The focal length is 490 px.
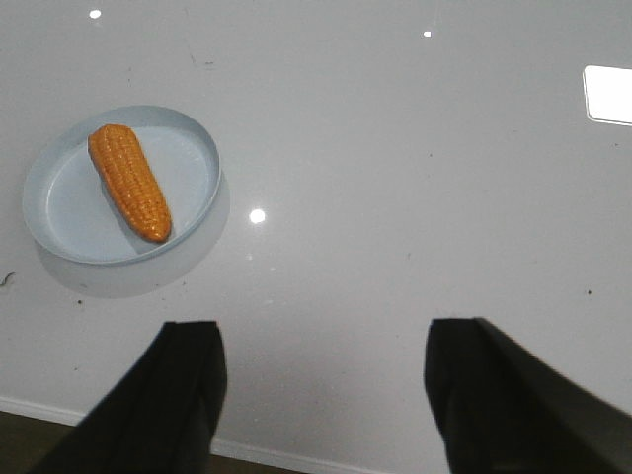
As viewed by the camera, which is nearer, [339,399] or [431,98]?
[339,399]

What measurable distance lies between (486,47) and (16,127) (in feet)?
1.744

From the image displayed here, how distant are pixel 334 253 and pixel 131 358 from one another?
188mm

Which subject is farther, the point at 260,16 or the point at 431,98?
the point at 260,16

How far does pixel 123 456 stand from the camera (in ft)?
0.241

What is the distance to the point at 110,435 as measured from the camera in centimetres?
7.8

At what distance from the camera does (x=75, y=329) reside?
15.93 inches

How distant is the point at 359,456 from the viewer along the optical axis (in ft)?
1.145

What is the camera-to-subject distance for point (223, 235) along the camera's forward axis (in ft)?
1.469

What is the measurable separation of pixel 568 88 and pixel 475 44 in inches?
4.51

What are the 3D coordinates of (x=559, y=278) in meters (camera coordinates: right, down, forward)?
(0.210, 0.045, 0.417)

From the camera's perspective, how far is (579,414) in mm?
76

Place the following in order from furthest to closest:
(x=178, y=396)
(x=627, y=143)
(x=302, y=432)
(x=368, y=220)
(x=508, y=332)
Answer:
(x=627, y=143) → (x=368, y=220) → (x=508, y=332) → (x=302, y=432) → (x=178, y=396)

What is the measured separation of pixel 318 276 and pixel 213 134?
0.198m

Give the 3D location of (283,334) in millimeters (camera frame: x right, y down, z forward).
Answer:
(-24, 89, 397)

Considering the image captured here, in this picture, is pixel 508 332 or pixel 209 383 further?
pixel 508 332

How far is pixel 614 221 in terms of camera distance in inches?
17.49

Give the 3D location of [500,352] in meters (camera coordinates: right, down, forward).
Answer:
(0.037, 0.025, 0.097)

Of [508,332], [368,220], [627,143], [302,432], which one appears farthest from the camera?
[627,143]

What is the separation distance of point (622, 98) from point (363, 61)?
11.02 inches

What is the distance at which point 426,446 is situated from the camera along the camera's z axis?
0.351 metres

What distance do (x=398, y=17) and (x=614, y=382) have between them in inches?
18.09

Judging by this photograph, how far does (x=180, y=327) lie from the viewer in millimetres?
110
